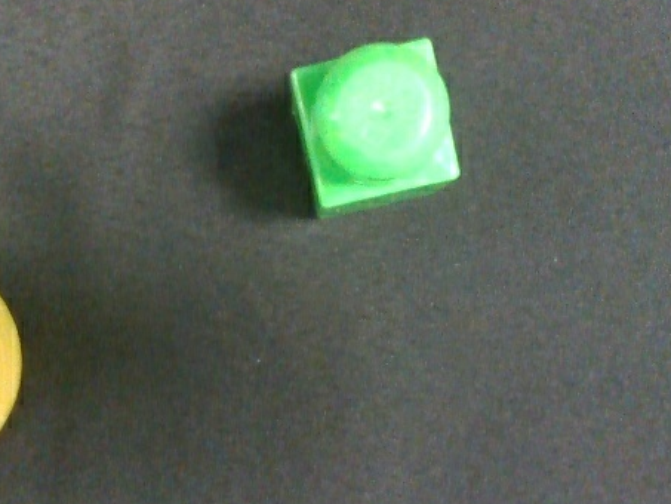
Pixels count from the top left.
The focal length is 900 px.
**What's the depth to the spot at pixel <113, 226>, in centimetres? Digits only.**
22.9

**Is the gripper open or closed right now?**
I can't tell, because no part of the gripper is visible in the photo.

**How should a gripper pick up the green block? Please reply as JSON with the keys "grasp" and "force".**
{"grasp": "close on two opposite flat sides of the square base", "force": "gentle but firm"}

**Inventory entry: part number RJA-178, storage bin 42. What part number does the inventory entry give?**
The part number in the entry is RJA-178.

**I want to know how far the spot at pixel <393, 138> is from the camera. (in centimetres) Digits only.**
17.3

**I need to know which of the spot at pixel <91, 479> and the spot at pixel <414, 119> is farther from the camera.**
spot at pixel <91, 479>

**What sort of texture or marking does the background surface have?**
Fine, grainy speckles

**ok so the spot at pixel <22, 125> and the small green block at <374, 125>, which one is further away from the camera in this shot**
spot at pixel <22, 125>

